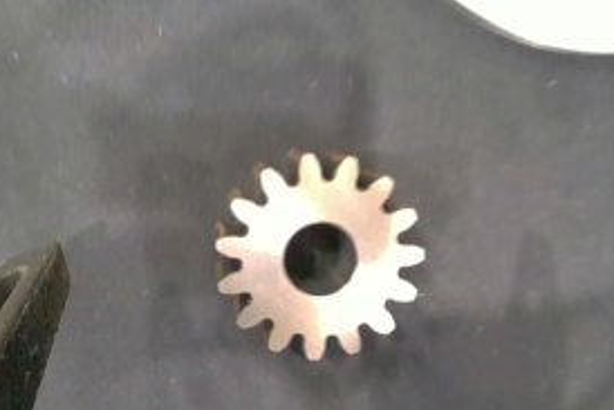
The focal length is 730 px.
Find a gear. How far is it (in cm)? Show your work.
Pixel: (321, 258)
Endpoints: (303, 156), (333, 337)
Size in the image = sqrt((333 - 303)^2 + (337 - 156)^2) = 183 px
Physical size ≈ 3.7 cm
Distance from the camera = focal length * physical size / size in the image = 730 * 3.7 / 183 = 14.8 cm
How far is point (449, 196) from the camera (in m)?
0.171
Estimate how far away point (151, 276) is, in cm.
16.7
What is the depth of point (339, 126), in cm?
16.4
